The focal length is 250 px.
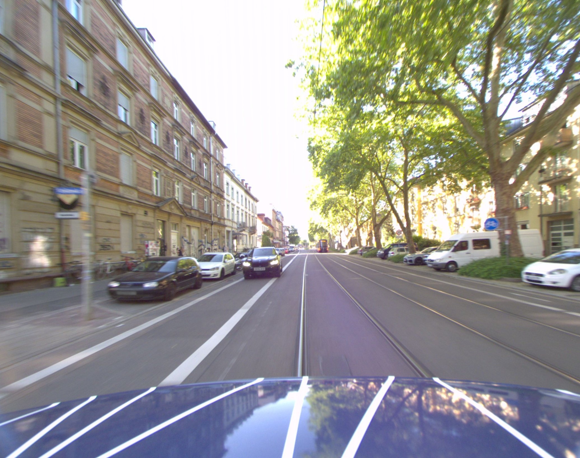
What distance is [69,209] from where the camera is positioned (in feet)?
37.5

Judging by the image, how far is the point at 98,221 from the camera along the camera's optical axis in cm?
1397

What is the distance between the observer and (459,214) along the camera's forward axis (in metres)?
33.8

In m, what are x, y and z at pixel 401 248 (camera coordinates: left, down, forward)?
(-13.45, 2.37, 29.62)

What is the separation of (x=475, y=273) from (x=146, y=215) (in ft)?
66.5

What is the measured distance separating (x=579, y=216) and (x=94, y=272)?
3277 cm

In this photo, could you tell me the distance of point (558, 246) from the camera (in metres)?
20.0

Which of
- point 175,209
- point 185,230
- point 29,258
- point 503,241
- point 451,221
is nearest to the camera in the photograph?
point 29,258

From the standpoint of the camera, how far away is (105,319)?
684 centimetres

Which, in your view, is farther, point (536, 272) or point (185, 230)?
point (185, 230)

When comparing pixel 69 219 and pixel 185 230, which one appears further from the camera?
pixel 185 230

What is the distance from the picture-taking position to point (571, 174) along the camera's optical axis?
19.3 metres

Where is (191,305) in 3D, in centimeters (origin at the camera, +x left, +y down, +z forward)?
(313, 247, 817)

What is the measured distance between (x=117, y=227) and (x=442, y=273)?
792 inches

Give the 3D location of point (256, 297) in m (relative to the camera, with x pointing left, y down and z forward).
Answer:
(1.14, 2.44, 8.88)

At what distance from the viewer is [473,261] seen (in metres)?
14.6

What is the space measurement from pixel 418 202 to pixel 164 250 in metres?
42.0

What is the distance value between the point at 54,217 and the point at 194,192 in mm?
15514

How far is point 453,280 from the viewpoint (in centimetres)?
1342

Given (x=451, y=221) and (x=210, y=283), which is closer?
(x=210, y=283)

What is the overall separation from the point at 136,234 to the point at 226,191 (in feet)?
65.2

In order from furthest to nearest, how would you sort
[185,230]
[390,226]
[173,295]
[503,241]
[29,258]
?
[390,226] > [185,230] > [503,241] > [29,258] > [173,295]

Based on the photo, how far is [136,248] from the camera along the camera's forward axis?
1679cm
